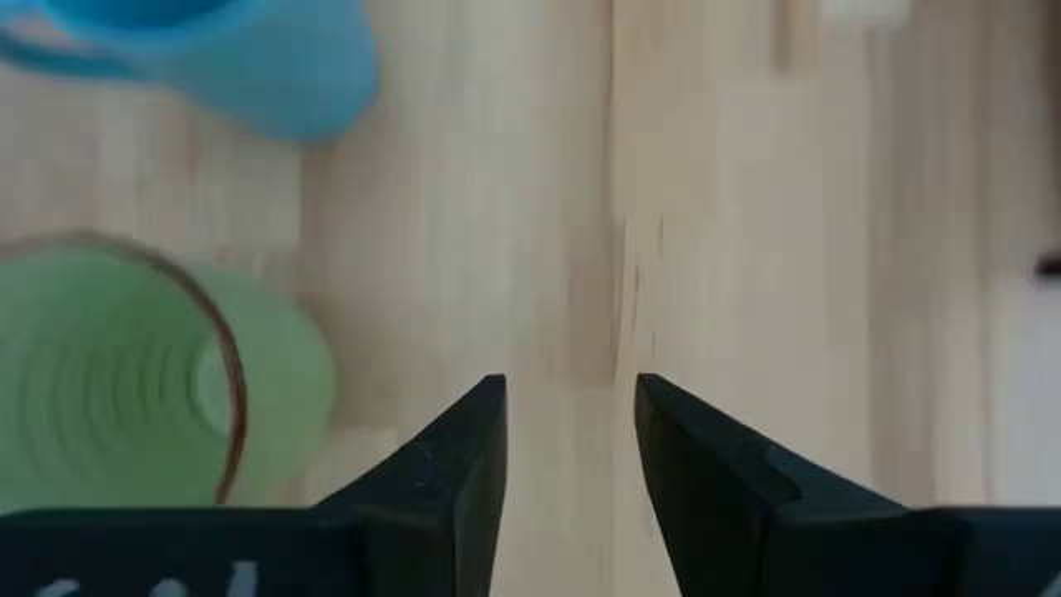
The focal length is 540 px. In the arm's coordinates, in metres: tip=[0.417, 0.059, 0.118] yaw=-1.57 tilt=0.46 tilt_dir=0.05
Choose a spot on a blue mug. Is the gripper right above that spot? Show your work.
Blue mug: pixel (271, 58)
Where the gripper would land: (559, 371)
Error right in the picture ≈ -0.092 m
Error up in the picture ≈ 0.099 m
Picture right, in the arm's axes = (cos(yaw), sin(yaw)) = (cos(-1.57), sin(-1.57)) = (0.001, -1.000)
Picture up, in the arm's axes = (-sin(yaw), cos(yaw)) = (1.000, 0.001)
Move = error right * picture right + error up * picture up = -0.092 * (0.001, -1.000) + 0.099 * (1.000, 0.001) = (0.099, 0.092) m
Goal = tip + move = (0.417, 0.059) + (0.099, 0.092) = (0.516, 0.151) m
Distance to move = sqrt(0.099^2 + 0.092^2) = 0.135 m
Lined up (within 0.02 m)? 0.135 >= 0.02, so no
